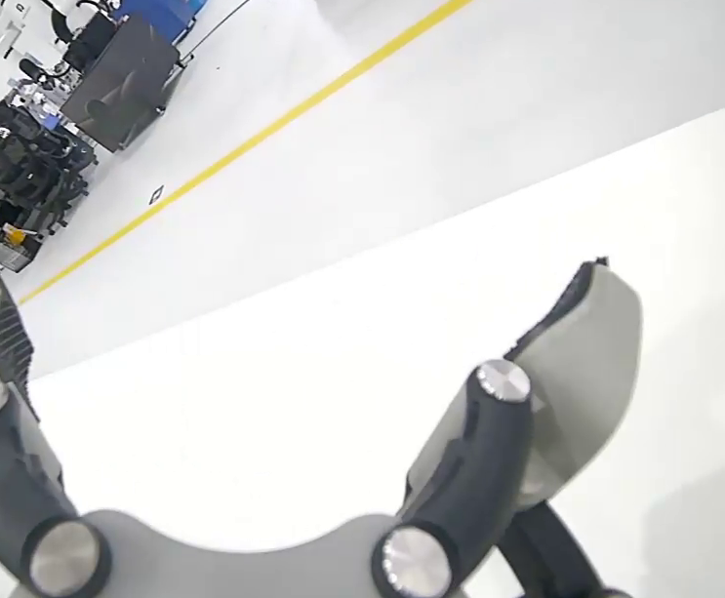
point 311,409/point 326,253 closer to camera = point 311,409
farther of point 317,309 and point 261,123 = point 261,123
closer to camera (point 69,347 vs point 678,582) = point 678,582
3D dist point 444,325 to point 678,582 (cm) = 15.3
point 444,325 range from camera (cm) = 29.8
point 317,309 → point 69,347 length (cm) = 246.1
